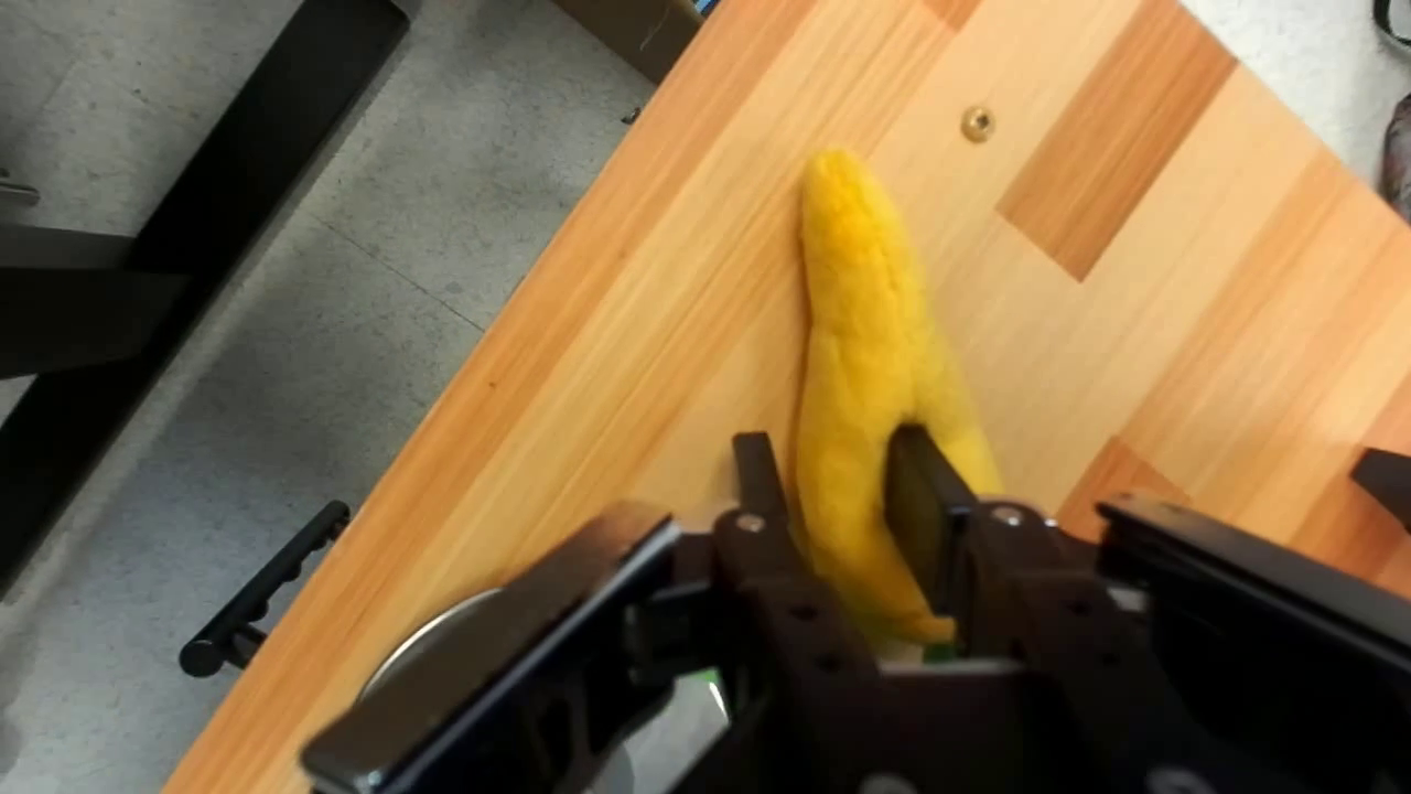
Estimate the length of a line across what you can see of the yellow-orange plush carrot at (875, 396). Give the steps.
True size ≈ 3.6 cm
Endpoints: (800, 394), (969, 400)
Apparent size = √((969 - 800)² + (400 - 394)²) = 169 px
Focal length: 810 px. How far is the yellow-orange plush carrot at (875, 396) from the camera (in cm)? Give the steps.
Depth = focal length · true size / apparent size = 810 · 3.6 / 169 = 17.3 cm
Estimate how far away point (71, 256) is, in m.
0.54
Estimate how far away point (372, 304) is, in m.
0.71
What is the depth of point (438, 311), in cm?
72.3
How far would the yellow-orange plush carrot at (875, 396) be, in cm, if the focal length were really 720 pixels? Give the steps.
Depth = focal length · true size / apparent size = 720 · 3.6 / 169 = 15.3 cm
